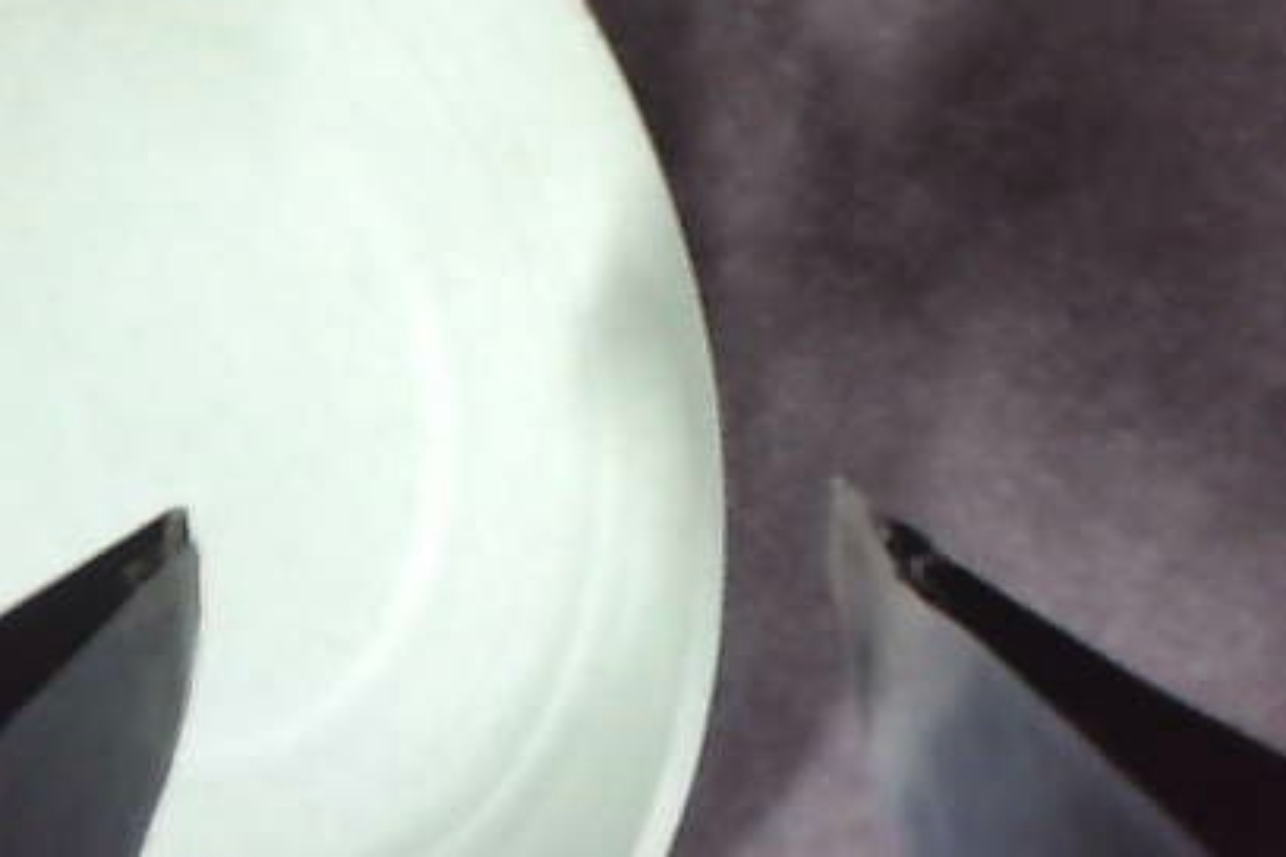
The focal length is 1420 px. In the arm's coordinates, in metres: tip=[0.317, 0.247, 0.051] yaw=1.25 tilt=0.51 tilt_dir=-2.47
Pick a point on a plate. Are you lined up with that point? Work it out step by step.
Plate: at (64, 118)
Spot straight below the gripper: (622, 486)
Error right in the image ≈ -0.088 m
Error up in the image ≈ 0.040 m
Image right, in the arm's axes = (cos(yaw), sin(yaw)) = (cos(1.25), sin(1.25)) = (0.315, 0.949)
Image up, in the arm's axes = (-sin(yaw), cos(yaw)) = (-0.949, 0.315)
Move = error right × image right + error up × image up = -0.088 × (0.315, 0.949) + 0.040 × (-0.949, 0.315) = (-0.066, -0.071) m
Goal = tip + move = (0.317, 0.247) + (-0.066, -0.071) = (0.251, 0.176) m
Length of the move = √((-0.066)² + (-0.071)²) = 0.097 m
Lined up (within 0.02 m)? 0.097 ≥ 0.02, so no
